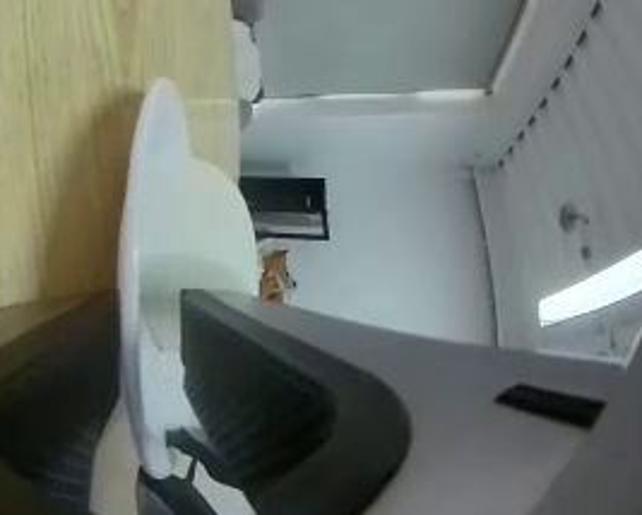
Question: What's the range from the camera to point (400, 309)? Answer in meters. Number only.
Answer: 3.480

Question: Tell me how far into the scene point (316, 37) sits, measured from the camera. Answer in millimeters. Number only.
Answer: 2318

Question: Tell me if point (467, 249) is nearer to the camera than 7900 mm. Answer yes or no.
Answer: Yes

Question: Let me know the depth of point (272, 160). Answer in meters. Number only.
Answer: 3.497

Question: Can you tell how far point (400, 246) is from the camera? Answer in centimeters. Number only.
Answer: 358.2

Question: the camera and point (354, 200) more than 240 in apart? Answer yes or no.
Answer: No

